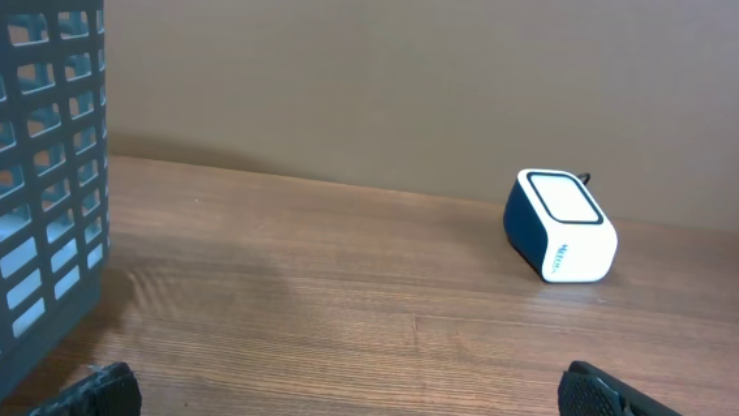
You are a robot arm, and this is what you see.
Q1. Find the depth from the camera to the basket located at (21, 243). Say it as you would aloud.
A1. Twenty-three centimetres

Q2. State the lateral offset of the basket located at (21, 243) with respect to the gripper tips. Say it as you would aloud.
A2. Eighteen centimetres left

